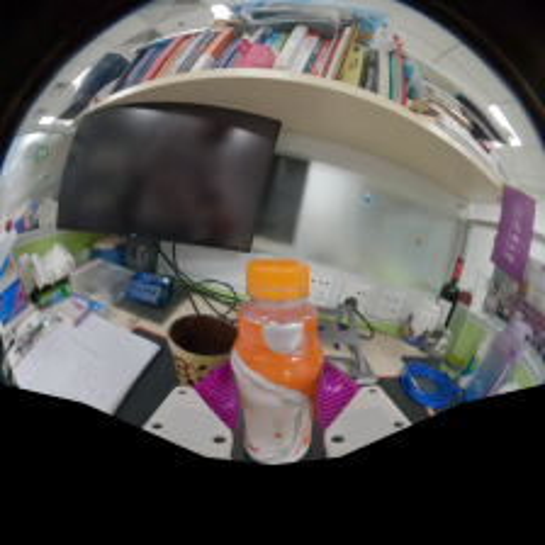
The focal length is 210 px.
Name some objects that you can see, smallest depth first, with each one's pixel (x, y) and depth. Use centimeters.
- clear plastic bottle: [276, 354]; 10.1 cm
- brown paper cup: [198, 344]; 27.5 cm
- clear plastic container: [100, 283]; 33.9 cm
- black monitor: [176, 173]; 38.3 cm
- blue package: [149, 288]; 42.6 cm
- gray metal stand: [329, 329]; 44.5 cm
- dark wine bottle: [448, 298]; 45.8 cm

